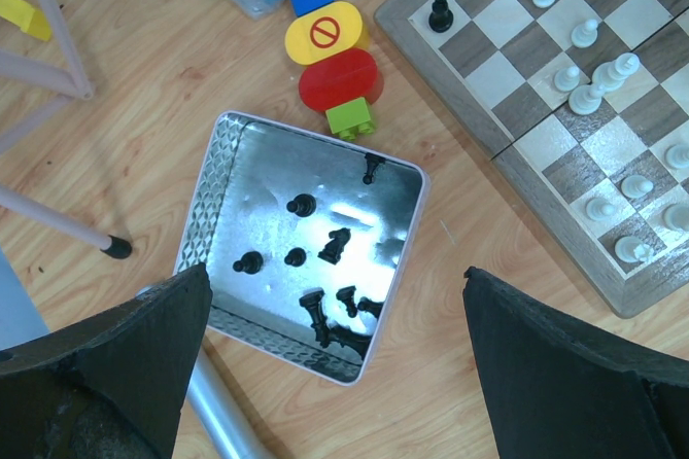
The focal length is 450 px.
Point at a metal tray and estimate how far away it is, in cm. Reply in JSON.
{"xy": [273, 162], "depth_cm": 38.6}
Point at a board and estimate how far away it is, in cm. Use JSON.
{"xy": [683, 18], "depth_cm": 28.6}
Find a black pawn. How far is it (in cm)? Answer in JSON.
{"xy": [440, 15], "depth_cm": 30.7}
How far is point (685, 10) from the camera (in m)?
0.287
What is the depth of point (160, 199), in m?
0.420
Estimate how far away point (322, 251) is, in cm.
37.4
